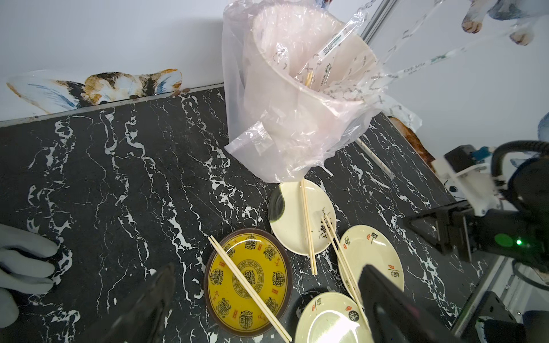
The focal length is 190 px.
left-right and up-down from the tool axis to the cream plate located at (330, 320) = right: 10.8 cm, then down: 28.4 cm
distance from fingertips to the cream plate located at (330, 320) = 32.7 cm
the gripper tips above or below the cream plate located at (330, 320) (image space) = above
